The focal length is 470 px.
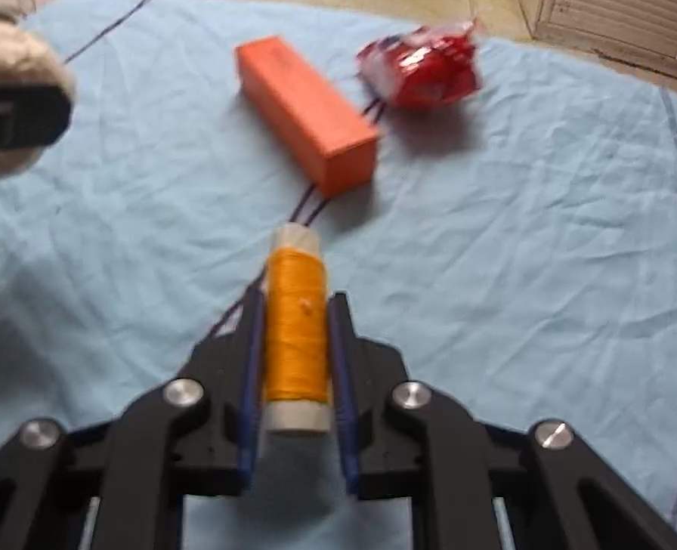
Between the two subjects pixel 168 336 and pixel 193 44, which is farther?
pixel 193 44

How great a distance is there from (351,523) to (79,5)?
1.259 feet

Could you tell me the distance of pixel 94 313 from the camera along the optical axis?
14.4 centimetres

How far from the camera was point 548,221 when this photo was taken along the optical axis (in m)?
0.172

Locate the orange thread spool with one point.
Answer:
(295,344)

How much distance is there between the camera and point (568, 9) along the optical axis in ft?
4.899

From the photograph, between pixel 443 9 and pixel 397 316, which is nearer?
pixel 397 316

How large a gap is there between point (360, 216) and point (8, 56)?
0.131 meters

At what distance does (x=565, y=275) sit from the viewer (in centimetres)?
15.8

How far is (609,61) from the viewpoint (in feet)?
5.145

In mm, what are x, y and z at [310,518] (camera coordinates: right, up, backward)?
(-6, -66, -113)

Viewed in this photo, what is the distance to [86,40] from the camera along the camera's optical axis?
0.813ft

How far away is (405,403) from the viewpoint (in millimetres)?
80

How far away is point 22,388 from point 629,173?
26.3cm

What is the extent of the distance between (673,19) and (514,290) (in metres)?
2.080

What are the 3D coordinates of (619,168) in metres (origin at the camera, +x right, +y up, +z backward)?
(0.135, 0.044, -0.189)

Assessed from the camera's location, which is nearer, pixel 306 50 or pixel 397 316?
pixel 397 316

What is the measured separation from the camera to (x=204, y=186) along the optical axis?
0.584ft
